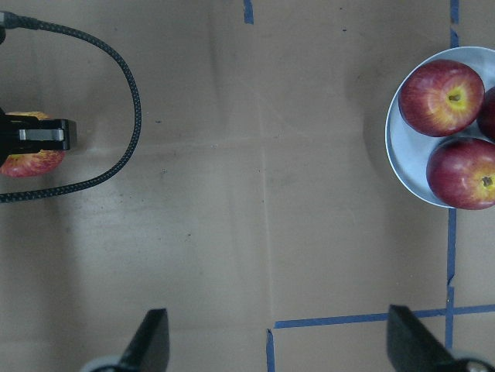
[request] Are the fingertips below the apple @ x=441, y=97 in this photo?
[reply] yes
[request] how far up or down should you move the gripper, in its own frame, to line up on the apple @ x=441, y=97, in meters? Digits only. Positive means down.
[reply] -0.123
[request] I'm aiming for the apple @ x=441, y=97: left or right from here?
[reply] right
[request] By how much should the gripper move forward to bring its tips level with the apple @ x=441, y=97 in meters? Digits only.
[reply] 0.211
